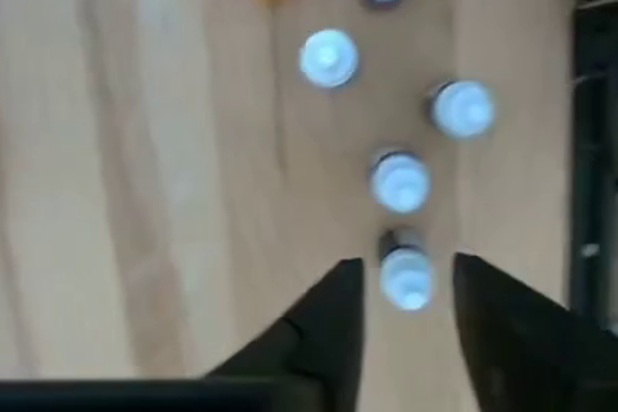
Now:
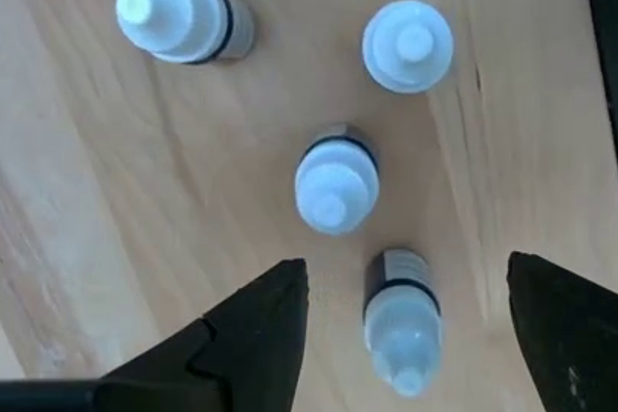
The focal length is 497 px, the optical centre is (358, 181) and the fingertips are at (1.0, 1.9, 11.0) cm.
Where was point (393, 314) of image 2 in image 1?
[408, 263]
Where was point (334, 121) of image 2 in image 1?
[391, 142]
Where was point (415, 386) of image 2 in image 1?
[417, 303]
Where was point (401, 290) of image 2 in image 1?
[410, 251]
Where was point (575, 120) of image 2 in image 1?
[547, 174]
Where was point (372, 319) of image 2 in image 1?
[390, 264]
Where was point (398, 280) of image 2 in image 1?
[408, 245]
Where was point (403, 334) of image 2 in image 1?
[412, 274]
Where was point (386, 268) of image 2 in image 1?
[400, 237]
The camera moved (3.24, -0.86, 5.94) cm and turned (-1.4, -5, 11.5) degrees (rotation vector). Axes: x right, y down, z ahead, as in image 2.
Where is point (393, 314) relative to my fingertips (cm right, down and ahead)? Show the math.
Same point in image 1: (408, 263)
Lens distortion: small
With the camera's turn undone = (408, 263) rotated by (1.4, 5, -11.5) degrees = (466, 236)
Disparity in y = 236 - 314 = -78 px
Pixels from centre = 236 - 181 = 55 px
Depth = (focal length * move down - pixels from centre * move ahead) / disparity = (497 * (-0.86) - 55 * 5.94) / (-78) = (-427.42 - 326.7) / (-78) = -754.12 / (-78) = 9.7 cm
Right of the camera = (x - centre x) * depth / focal length = (393 - 358) * 9.7 / 497 = 0.7 cm
Down from the camera = (y - centre y) * depth / focal length = (314 - 181) * 9.7 / 497 = 2.6 cm
From the fingertips = (right, down, depth) - fingertips = (0.7, 2.6, 9.7) - (1.0, 1.9, 11.0) = (-0.3, 0.7, -1.3) cm
If I closed now, would that point be between the fingertips? yes
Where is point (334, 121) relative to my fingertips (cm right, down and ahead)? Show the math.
Same point in image 1: (391, 142)
Lens distortion: small
With the camera's turn undone = (391, 142) rotated by (1.4, 5, -11.5) degrees = (425, 119)
Disparity in x = 425 - 334 = 91 px
Pixels from centre = 425 - 358 = 67 px
Depth = (focal length * move right - pixels from centre * move ahead) / disparity = (497 * 3.24 - 67 * 5.94) / 91 = (1610.28 - 397.98) / 91 = 1212.3 / 91 = 13.3 cm
Right of the camera = (x - centre x) * depth / focal length = (334 - 358) * 13.3 / 497 = -0.6 cm
Down from the camera = (y - centre y) * depth / focal length = (121 - 181) * 13.3 / 497 = -1.6 cm
From the fingertips = (right, down, depth) - fingertips = (-0.6, -1.6, 13.3) - (1.0, 1.9, 11.0) = (-1.6, -3.5, 2.3) cm
If I closed now, would that point be between the fingertips? no
